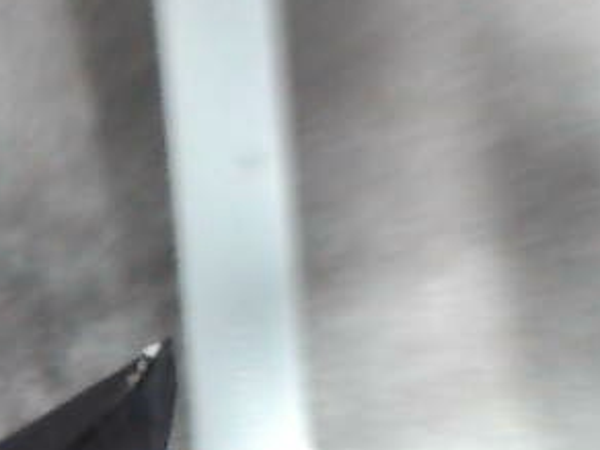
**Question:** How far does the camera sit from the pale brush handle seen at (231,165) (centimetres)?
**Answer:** 15.8 cm

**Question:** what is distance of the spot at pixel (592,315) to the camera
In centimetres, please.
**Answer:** 18.0 cm

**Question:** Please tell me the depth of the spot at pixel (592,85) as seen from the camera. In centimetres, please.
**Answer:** 18.4 cm

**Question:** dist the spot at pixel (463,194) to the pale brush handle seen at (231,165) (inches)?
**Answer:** 1.9 in

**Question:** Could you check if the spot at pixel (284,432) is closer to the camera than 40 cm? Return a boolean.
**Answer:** true

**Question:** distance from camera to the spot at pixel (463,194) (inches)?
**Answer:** 7.0 in

